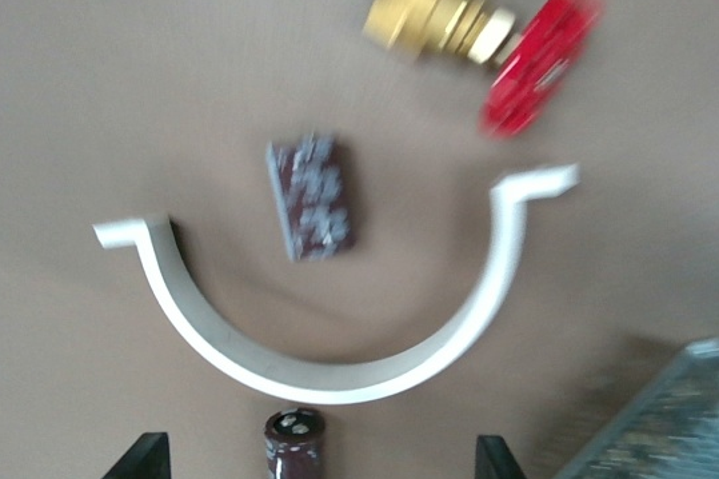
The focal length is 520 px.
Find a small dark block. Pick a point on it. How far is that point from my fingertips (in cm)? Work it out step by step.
Where the fingertips would meet: pixel (322, 462), depth ≈ 16.4 cm
Small dark block: pixel (312, 195), depth ≈ 20.1 cm
Ahead = object depth − fingertip depth = 20.1 − 16.4 = 3.7 cm
Right of the fingertips ≈ -0.6 cm
Down from the fingertips ≈ -9.0 cm
Total distance = √(ahead² + right² + down²) = √(3.7² + (-0.6)² + (-9.0)²) = 9.7 cm
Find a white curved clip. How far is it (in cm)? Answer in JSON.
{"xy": [324, 383], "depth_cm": 23.5}
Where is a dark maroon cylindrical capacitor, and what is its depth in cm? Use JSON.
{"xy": [295, 475], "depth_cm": 24.5}
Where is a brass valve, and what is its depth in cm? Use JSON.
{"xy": [486, 27], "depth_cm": 17.4}
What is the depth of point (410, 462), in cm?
25.8
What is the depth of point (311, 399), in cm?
23.2
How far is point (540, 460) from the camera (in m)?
0.24
